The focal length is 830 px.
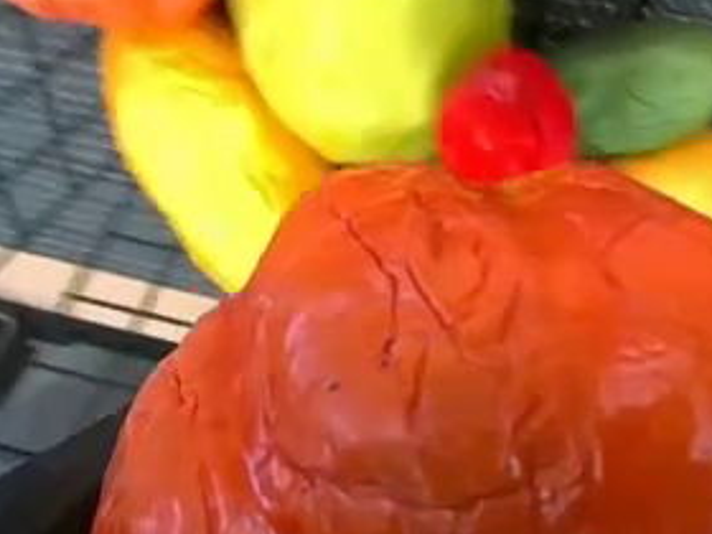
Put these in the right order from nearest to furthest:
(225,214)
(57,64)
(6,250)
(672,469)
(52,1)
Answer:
1. (672,469)
2. (52,1)
3. (225,214)
4. (57,64)
5. (6,250)

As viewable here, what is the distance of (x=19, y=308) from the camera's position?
0.430m

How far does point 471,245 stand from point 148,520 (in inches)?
1.41

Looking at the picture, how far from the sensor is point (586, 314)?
2.67 inches

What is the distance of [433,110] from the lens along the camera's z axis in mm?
195

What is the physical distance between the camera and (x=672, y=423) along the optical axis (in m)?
0.065

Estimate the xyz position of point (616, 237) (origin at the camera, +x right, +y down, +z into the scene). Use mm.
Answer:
(24, -3, 73)

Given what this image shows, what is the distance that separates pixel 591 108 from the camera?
21.0 centimetres

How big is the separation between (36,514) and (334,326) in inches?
1.14

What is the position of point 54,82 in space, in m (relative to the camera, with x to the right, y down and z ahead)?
(-0.115, -0.070, 0.320)

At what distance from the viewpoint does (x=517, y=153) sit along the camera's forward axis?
0.180 meters

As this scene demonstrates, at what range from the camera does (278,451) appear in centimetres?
6.6

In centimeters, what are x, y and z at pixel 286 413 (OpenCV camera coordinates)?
(-0.6, 1.2, 6.7)

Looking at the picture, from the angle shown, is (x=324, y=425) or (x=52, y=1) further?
(x=52, y=1)

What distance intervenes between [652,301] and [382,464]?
0.088ft

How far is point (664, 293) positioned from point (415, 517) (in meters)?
0.029

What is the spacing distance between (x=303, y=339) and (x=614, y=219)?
3.1 centimetres

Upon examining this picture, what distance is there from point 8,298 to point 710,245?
41.5cm

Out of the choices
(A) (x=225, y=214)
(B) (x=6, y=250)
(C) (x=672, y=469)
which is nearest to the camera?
(C) (x=672, y=469)

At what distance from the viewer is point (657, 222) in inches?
2.96

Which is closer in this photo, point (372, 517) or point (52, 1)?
point (372, 517)

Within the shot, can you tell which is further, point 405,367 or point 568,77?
point 568,77

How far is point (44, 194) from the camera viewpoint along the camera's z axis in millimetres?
367
